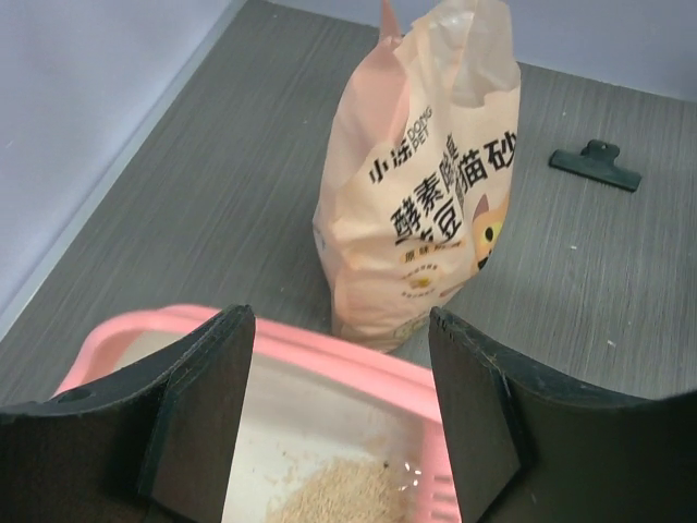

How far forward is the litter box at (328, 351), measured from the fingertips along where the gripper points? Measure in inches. 3.3 inches
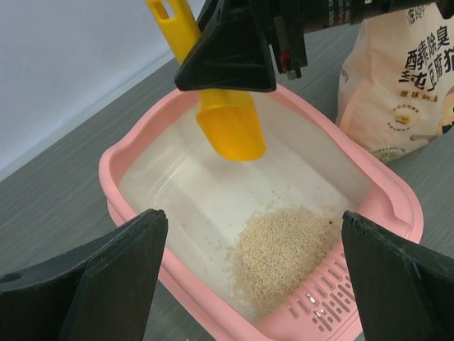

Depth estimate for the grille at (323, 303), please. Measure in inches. 13.5 inches
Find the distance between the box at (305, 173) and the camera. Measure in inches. 19.5 inches
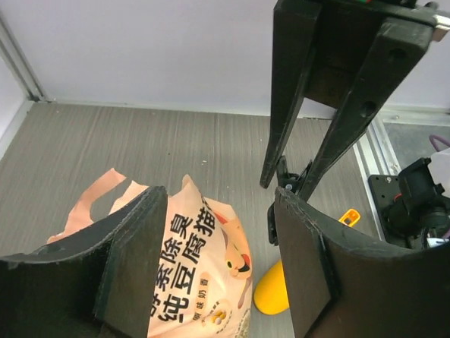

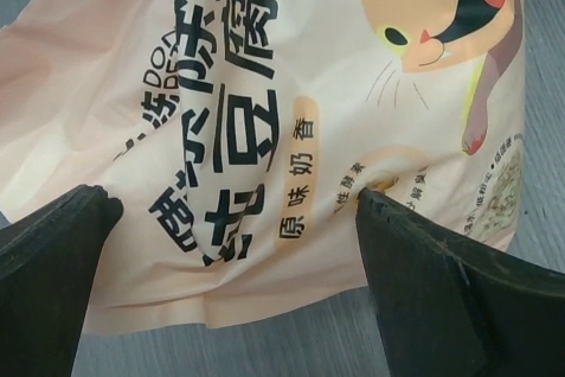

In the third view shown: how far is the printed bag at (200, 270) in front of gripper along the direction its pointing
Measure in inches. 1.2 inches
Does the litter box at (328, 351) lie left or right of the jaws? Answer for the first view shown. left
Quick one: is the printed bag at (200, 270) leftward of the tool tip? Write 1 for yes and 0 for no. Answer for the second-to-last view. 1
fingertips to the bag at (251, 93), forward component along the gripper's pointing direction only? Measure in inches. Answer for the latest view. 0.7 inches
